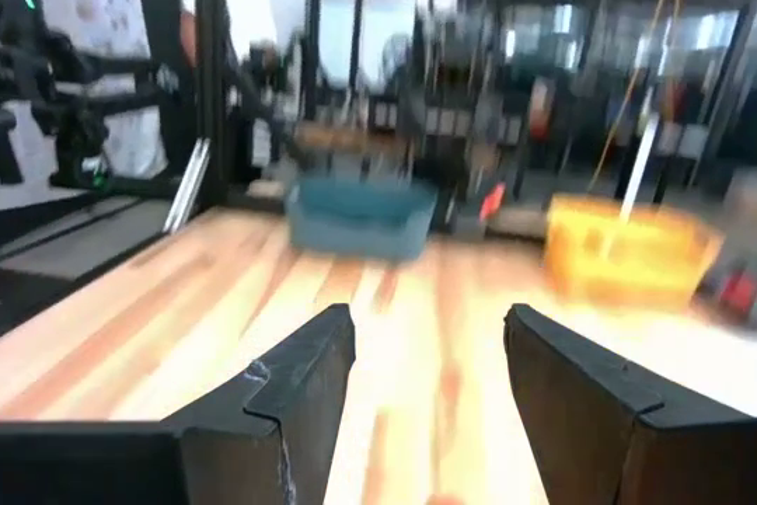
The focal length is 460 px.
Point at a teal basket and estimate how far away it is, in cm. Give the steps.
Pixel: (341, 226)
Endpoints: (286, 213), (429, 225)
Size in pixels = sqrt((429 - 286)^2 + (225 - 213)^2) = 144 px
Real size: about 18.6 cm
Distance = focal length * real size / size in pixels = 460 * 18.6 / 144 = 59.4 cm
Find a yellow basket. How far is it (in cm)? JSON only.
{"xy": [655, 243], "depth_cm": 67.9}
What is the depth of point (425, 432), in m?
0.330
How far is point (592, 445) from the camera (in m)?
0.070
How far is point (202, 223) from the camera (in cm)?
68.6
